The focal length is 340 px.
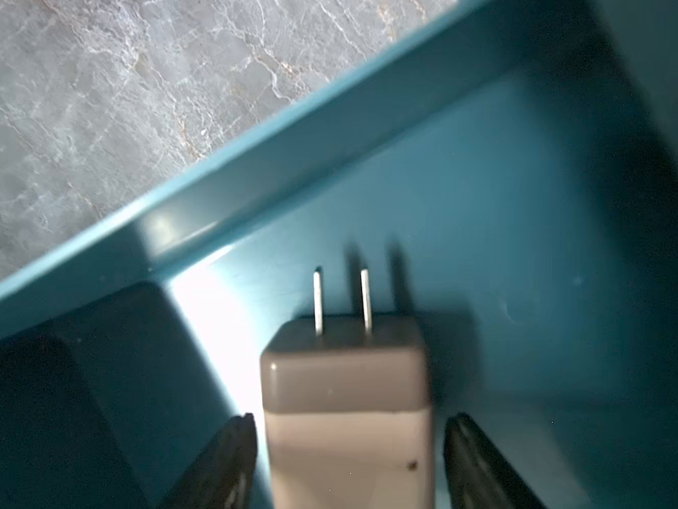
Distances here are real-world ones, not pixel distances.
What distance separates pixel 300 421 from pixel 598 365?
0.284 feet

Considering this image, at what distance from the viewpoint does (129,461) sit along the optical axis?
0.117m

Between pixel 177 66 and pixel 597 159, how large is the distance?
0.191 metres

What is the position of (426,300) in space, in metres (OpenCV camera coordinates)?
(0.026, 0.012, 0.101)

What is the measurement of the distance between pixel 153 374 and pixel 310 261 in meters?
0.061

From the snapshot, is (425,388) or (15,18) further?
(15,18)

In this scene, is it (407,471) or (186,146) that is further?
(186,146)

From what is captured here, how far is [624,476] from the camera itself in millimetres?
102

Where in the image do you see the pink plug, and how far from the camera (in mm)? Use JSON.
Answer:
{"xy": [347, 467], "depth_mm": 81}

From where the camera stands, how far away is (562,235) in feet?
0.313

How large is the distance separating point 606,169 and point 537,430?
7.3 cm

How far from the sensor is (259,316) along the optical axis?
10.8 cm

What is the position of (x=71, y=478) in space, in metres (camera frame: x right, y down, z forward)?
(-0.075, 0.058, 0.101)

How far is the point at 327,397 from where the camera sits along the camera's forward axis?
0.258 ft

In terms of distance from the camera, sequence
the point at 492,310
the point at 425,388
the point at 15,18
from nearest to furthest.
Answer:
1. the point at 425,388
2. the point at 492,310
3. the point at 15,18

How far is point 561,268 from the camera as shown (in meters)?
0.096

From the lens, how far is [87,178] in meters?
0.183

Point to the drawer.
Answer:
[400,106]

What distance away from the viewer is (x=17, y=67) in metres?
0.180
